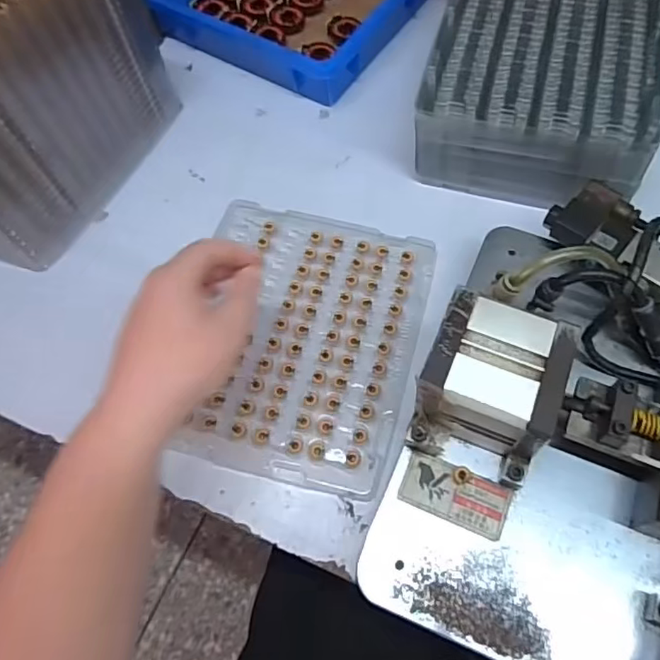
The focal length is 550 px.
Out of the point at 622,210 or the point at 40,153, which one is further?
the point at 40,153

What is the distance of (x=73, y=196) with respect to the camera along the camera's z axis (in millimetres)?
540

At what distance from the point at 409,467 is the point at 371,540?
0.170 ft

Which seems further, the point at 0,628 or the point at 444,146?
the point at 444,146

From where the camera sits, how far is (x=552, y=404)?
12.28 inches

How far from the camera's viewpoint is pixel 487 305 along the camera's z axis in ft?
1.117

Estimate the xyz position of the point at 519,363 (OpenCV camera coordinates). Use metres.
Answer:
(0.117, 0.019, 0.324)

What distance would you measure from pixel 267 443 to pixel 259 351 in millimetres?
77

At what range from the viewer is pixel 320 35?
0.633 m

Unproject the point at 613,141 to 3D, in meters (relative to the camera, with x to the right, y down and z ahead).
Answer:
(0.237, -0.157, 0.418)

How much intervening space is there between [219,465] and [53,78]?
13.62 inches

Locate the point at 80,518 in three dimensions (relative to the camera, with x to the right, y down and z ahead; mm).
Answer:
(-123, 93, 308)

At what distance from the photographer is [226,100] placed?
0.607 metres

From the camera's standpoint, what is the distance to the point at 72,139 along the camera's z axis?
0.518 metres

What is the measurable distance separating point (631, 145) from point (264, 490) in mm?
399

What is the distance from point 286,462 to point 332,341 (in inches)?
4.04

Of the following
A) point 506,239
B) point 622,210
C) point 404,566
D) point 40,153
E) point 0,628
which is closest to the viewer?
point 0,628

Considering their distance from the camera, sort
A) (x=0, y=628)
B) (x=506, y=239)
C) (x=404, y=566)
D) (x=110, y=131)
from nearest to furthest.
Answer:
(x=0, y=628) < (x=404, y=566) < (x=506, y=239) < (x=110, y=131)

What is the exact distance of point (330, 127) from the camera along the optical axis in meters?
0.579

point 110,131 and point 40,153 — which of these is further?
point 110,131

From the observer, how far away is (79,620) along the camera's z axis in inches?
11.98

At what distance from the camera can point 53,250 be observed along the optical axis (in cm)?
53.7

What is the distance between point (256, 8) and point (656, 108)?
46.0 cm
